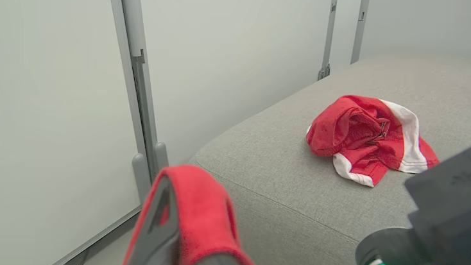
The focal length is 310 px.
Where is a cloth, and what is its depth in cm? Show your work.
Location: (364, 131)
Edges: (332, 158), (416, 116)
Apparent size = √((416 - 332)² + (158 - 116)²) = 94 px
True size ≈ 14.8 cm
Distance = focal length · true size / apparent size = 310 · 14.8 / 94 = 48.8 cm
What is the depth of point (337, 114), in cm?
45.3
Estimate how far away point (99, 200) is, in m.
0.800
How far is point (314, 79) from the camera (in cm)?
146.1
